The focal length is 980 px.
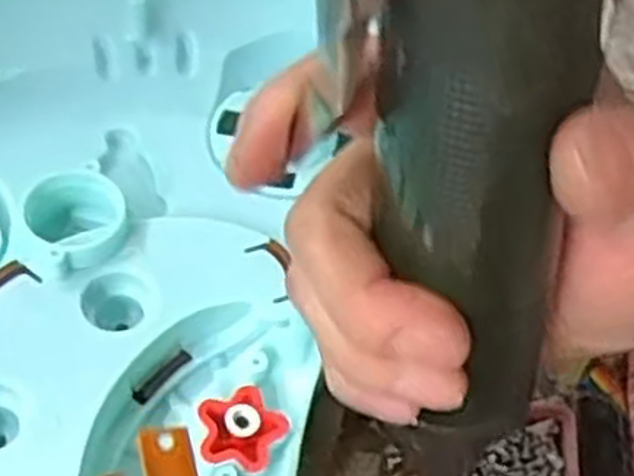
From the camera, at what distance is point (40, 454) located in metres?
0.270

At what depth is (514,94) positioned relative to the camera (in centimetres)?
16.7

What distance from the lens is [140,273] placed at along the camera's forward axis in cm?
30.3

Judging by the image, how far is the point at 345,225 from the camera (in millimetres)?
208

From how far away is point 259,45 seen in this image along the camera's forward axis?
14.03 inches

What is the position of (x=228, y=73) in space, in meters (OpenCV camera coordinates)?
(-0.032, -0.058, 0.356)

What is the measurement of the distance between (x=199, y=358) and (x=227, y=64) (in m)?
0.110

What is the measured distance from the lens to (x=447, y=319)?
0.200 metres

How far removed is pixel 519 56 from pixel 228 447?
163mm

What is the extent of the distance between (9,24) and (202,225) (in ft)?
0.311

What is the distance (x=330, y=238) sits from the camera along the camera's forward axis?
206 millimetres

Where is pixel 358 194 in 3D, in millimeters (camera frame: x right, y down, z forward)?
(9, -9, 213)

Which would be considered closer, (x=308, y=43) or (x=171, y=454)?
(x=171, y=454)

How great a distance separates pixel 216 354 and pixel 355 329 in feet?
0.371

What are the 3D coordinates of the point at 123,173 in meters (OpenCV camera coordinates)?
(-0.065, -0.022, 0.334)

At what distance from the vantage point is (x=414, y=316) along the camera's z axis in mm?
200

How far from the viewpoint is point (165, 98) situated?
350mm

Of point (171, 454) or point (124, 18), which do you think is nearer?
point (171, 454)

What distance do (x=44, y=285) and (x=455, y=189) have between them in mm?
158

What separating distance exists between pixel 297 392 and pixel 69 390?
2.64 inches

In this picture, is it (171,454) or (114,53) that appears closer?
(171,454)
